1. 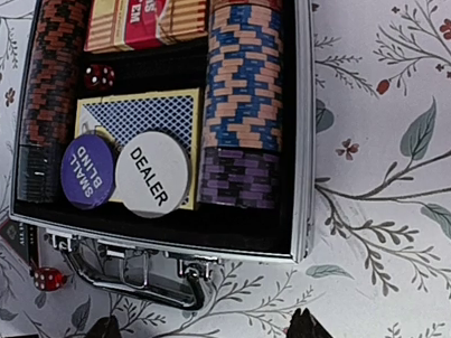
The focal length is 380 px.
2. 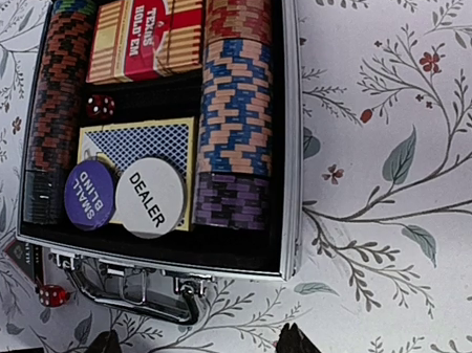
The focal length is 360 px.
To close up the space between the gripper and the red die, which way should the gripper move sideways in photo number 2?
left
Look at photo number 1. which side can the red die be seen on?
left
